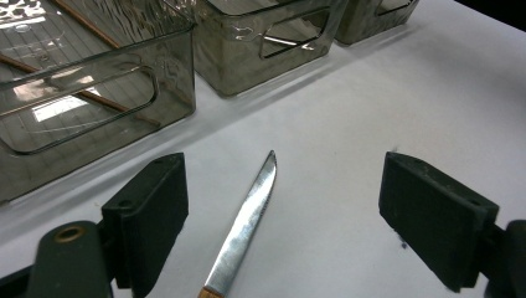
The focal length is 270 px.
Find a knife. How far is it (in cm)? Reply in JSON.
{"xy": [245, 226], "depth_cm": 17.2}
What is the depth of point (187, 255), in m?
0.158
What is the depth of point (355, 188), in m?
0.203
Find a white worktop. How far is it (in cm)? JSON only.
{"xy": [371, 112], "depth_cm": 25.9}
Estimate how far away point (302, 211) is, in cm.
18.6
